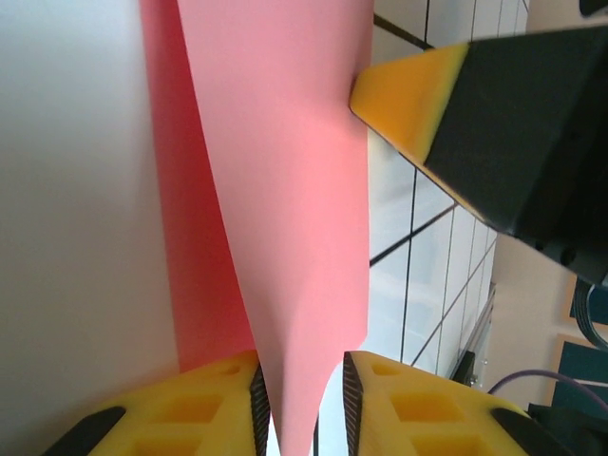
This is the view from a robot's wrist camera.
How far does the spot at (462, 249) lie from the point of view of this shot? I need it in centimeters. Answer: About 34.7 cm from the camera.
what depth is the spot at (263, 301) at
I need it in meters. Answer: It's roughly 0.103 m from the lens.
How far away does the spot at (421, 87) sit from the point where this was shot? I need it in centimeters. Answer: 11.1 cm or so.
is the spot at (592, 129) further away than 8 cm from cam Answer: Yes.
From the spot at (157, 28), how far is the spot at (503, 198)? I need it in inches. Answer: About 3.8 in, straight-line.
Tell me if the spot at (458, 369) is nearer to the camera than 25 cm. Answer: No.
